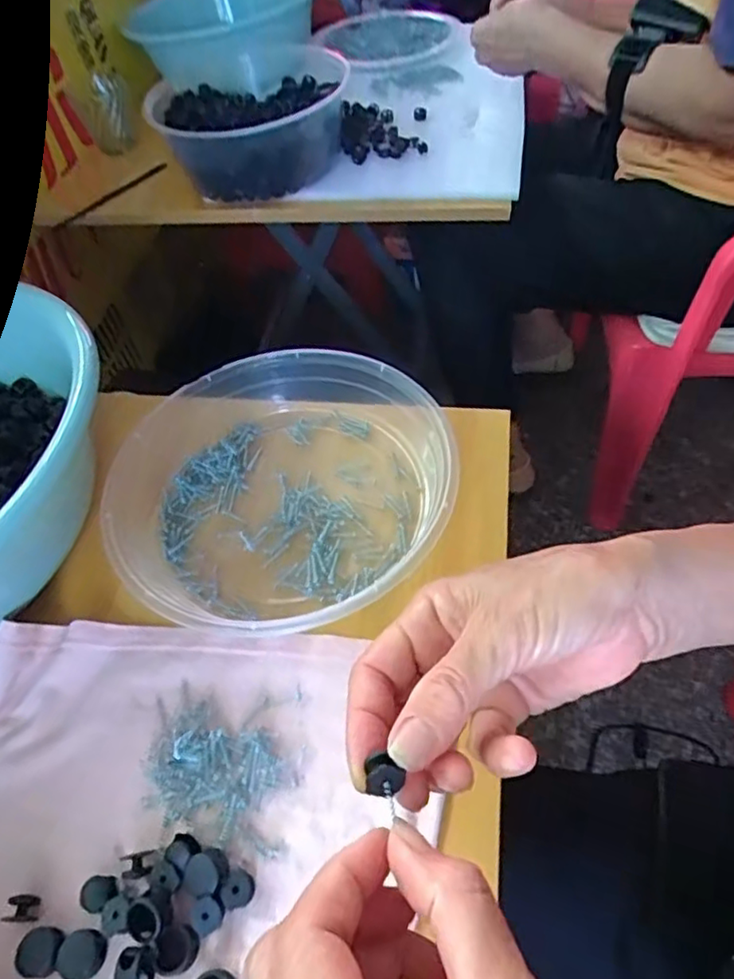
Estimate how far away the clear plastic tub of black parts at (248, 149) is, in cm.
73.2
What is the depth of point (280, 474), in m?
0.351
